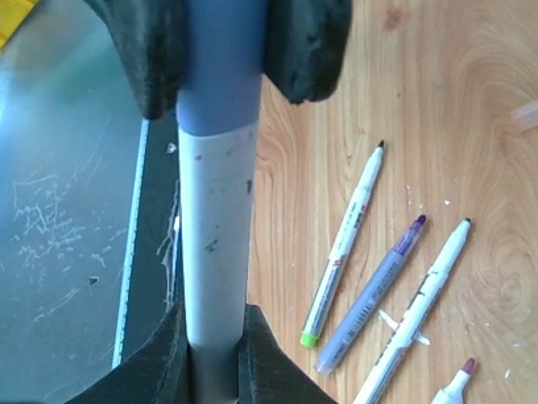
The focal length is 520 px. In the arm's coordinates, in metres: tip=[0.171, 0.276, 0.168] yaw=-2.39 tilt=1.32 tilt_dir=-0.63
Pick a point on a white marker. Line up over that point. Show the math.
White marker: pixel (448, 402)
Going straight down, the gripper lands at: (411, 381)
Gap right in the picture ≈ 0.019 m
Gap up in the picture ≈ -0.011 m
Picture right, in the arm's axes = (cos(yaw), sin(yaw)) = (cos(-2.39), sin(-2.39)) = (-0.731, -0.683)
Picture up, in the arm's axes = (-sin(yaw), cos(yaw)) = (0.683, -0.731)
Move = gap right × picture right + gap up × picture up = 0.019 × (-0.731, -0.683) + (-0.011) × (0.683, -0.731) = (-0.021, -0.005) m
Goal = tip + move = (0.171, 0.276) + (-0.021, -0.005) = (0.150, 0.271) m
Length of the move = √((-0.021)² + (-0.005)²) = 0.022 m
Lined up before moving (within 0.02 m)? 0.022 ≥ 0.02, so no
